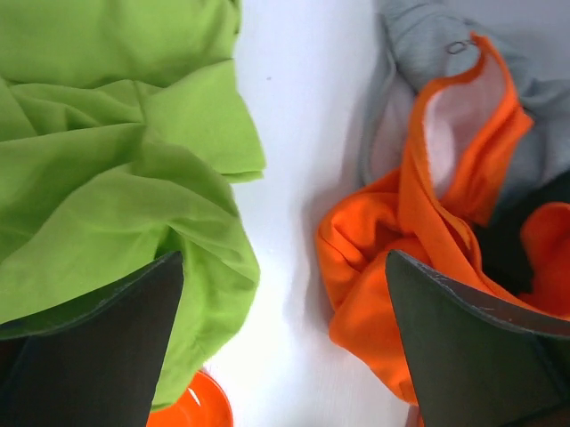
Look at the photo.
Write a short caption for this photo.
Crumpled fabrics on a white surface
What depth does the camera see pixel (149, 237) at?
19.9 cm
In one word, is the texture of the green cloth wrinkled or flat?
Wrinkled
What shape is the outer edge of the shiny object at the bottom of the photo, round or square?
Round
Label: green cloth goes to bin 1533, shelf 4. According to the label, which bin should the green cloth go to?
The green cloth should go to bin 1533.
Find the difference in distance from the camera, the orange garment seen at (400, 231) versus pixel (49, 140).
22.6 cm
